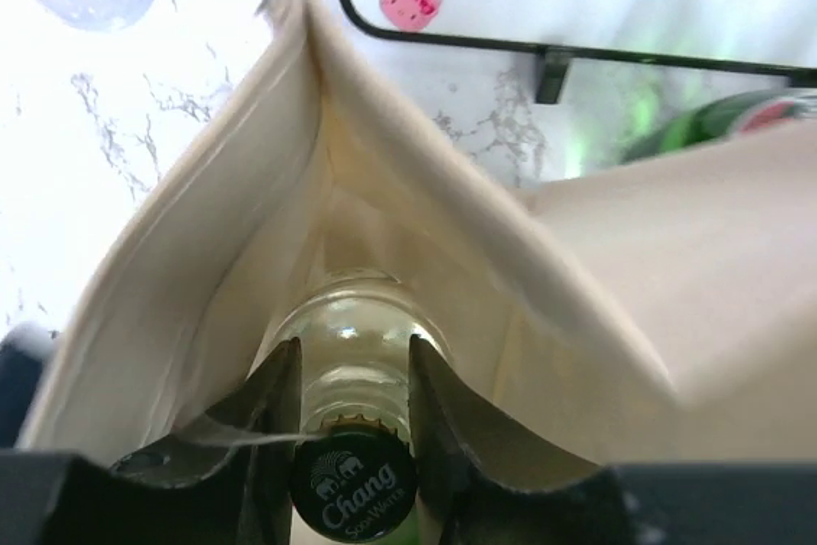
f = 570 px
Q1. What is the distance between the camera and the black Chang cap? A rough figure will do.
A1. 107 millimetres

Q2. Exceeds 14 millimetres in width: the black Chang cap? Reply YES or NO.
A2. YES

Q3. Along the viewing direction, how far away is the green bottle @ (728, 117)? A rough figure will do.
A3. 234 millimetres

